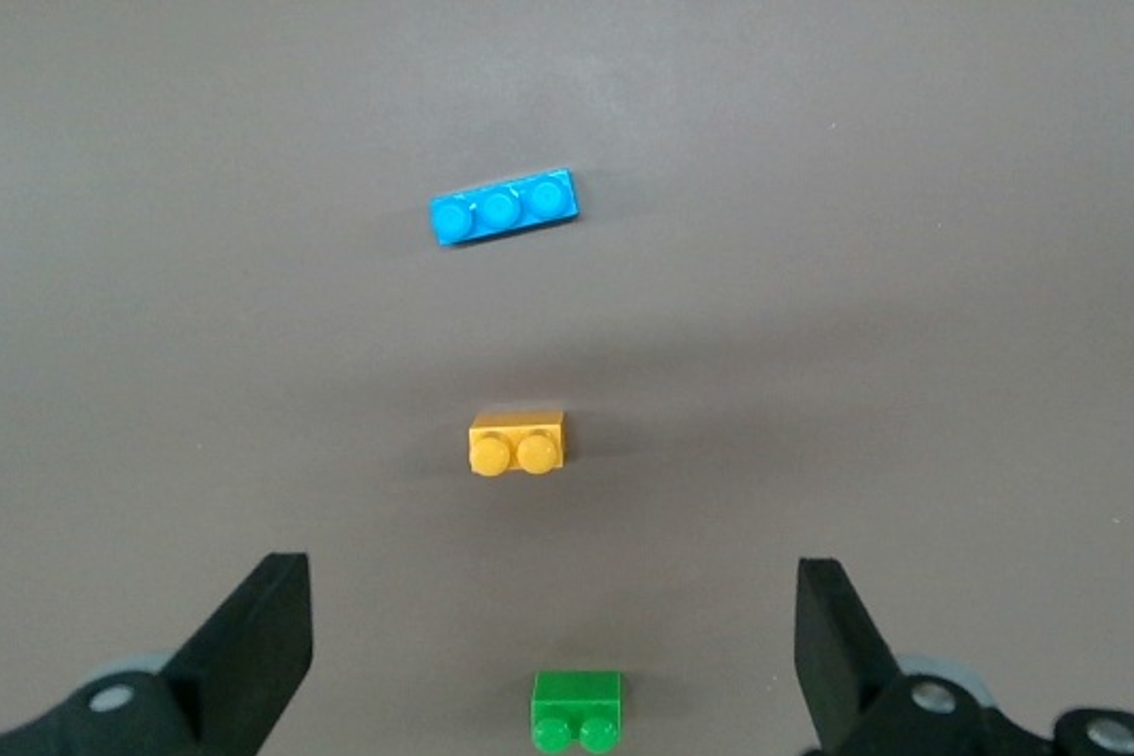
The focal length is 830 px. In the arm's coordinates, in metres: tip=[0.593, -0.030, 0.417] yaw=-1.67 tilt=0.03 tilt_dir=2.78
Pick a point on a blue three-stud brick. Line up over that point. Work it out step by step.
Blue three-stud brick: pixel (540, 200)
Spot straight below the gripper: (600, 283)
Offset right in the image ≈ -0.037 m
Offset up in the image ≈ 0.062 m
Image right, in the arm's axes = (cos(yaw), sin(yaw)) = (cos(-1.67), sin(-1.67)) = (-0.099, -0.995)
Image up, in the arm's axes = (-sin(yaw), cos(yaw)) = (0.995, -0.099)
Move = offset right × image right + offset up × image up = -0.037 × (-0.099, -0.995) + 0.062 × (0.995, -0.099) = (0.065, 0.031) m
New position = tip + move = (0.593, -0.030) + (0.065, 0.031) = (0.658, 0.001) m
Length of the move = √(0.065² + 0.031²) = 0.072 m
Lined up before moving (within 0.02 m)? 0.072 ≥ 0.02, so no
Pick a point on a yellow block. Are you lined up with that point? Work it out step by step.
Yellow block: pixel (514, 440)
Spot straight below the gripper: (600, 283)
Offset right in the image ≈ -0.058 m
Offset up in the image ≈ -0.100 m
Image right, in the arm's axes = (cos(yaw), sin(yaw)) = (cos(-1.67), sin(-1.67)) = (-0.099, -0.995)
Image up, in the arm's axes = (-sin(yaw), cos(yaw)) = (0.995, -0.099)
Move = offset right × image right + offset up × image up = -0.058 × (-0.099, -0.995) + (-0.100) × (0.995, -0.099) = (-0.094, 0.068) m
New position = tip + move = (0.593, -0.030) + (-0.094, 0.068) = (0.499, 0.038) m
Length of the move = √((-0.094)² + 0.068²) = 0.116 m
Lined up (within 0.02 m)? 0.116 ≥ 0.02, so no
